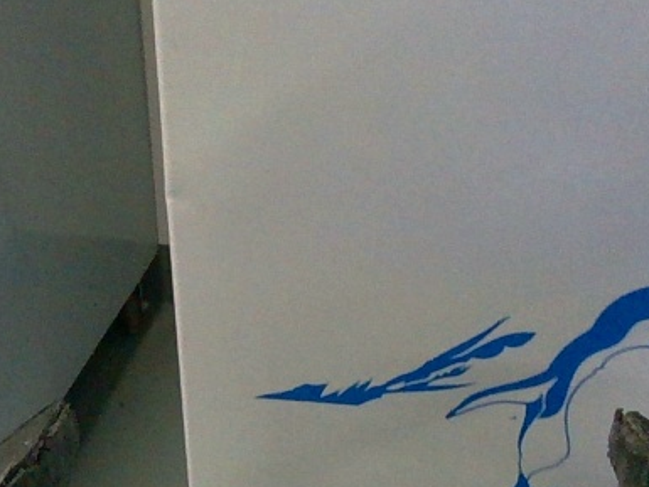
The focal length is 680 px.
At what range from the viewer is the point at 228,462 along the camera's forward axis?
29.9 centimetres

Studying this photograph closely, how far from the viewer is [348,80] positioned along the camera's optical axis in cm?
21.5

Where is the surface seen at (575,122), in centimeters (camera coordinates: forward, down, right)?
(21.8, -3.8, 7.8)

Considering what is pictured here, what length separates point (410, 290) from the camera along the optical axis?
25.2 cm

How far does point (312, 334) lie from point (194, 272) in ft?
0.172

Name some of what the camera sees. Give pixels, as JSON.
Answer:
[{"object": "penguin", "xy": [604, 396]}]

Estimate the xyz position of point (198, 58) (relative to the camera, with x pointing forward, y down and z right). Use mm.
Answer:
(215, -58, -40)

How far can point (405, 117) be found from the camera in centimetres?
22.0

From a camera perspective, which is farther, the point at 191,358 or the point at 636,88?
the point at 191,358

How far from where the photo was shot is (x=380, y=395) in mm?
275

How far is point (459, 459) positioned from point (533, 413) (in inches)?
1.50

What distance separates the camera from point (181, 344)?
10.68 inches

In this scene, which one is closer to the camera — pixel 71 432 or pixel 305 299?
pixel 71 432

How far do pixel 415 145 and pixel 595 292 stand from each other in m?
0.086

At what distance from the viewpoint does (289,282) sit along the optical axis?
254 mm

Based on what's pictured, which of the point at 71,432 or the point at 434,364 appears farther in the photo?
the point at 434,364

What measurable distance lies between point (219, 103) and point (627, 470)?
0.166 meters

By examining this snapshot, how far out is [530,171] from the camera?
0.226 meters
